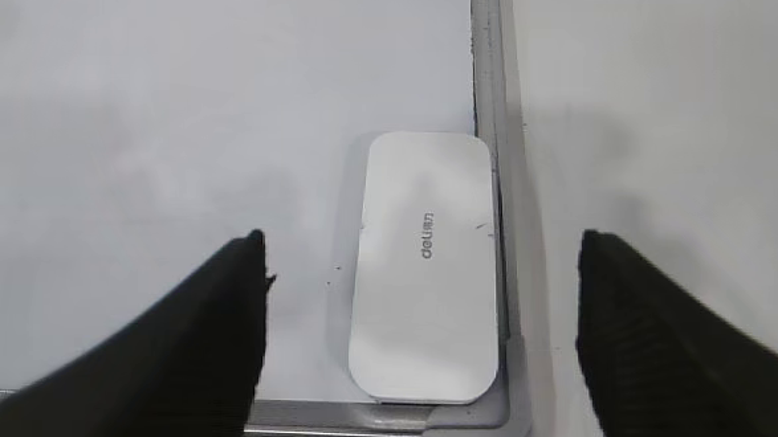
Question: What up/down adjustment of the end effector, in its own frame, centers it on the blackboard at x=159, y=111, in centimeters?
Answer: Shift 6.5 cm down.

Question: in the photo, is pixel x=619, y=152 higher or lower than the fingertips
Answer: Pixel x=619, y=152 is higher in the photo.

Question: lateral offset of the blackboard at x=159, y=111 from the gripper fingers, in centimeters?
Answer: 14.4 cm left, approximately.

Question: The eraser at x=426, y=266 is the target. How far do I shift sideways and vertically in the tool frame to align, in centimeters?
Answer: You'd move 0.5 cm right and 9.6 cm down.

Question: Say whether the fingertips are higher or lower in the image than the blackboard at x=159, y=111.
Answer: In the image, the fingertips appear lower than the blackboard at x=159, y=111.

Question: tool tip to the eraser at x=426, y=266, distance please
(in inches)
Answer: Something like 6.6 in.

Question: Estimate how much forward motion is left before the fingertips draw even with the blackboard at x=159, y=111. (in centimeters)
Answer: 25.0 cm forward.

